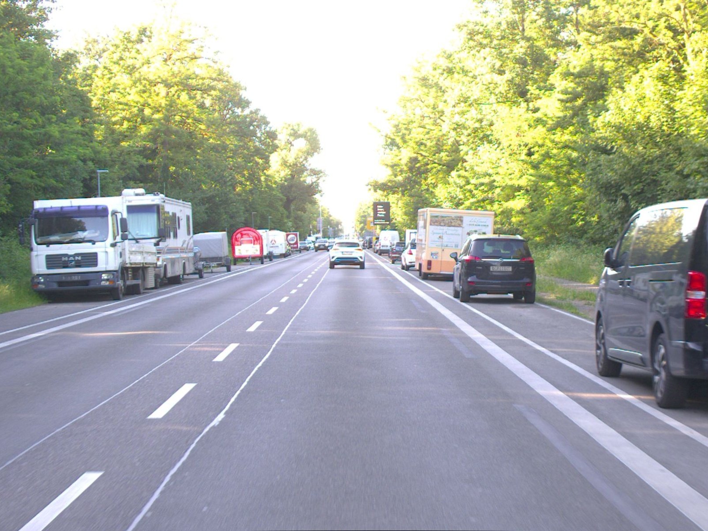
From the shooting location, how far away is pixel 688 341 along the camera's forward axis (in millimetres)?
12997

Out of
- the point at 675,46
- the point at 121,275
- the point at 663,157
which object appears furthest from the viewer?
the point at 675,46

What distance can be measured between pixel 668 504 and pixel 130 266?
3276 cm

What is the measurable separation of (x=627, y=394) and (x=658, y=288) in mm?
1347

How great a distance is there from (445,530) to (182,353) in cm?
1247

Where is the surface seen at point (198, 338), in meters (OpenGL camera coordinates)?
(-2.37, -1.11, -23.08)

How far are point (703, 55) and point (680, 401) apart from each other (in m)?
39.2

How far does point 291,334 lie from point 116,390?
28.6 feet

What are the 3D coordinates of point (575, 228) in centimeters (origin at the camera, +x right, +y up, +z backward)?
(1102, 180, -7522)

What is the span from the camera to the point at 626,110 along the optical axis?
50088 mm

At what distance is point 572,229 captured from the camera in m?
75.1

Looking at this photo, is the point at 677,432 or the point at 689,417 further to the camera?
the point at 689,417

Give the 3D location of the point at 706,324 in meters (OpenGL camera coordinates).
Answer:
(2.99, -0.50, -12.85)

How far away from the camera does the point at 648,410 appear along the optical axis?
1371 centimetres

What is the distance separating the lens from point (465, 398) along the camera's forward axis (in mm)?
14503

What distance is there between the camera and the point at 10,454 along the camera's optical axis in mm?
10737

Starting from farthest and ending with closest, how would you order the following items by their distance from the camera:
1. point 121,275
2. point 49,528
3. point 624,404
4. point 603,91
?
point 603,91 > point 121,275 > point 624,404 > point 49,528

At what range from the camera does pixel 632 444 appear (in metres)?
11.4

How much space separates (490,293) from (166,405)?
78.8 ft

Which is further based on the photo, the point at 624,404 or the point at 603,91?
the point at 603,91

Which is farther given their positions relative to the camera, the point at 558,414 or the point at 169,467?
the point at 558,414

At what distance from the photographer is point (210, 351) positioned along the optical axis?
65.5 feet

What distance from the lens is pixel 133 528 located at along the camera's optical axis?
8.04m
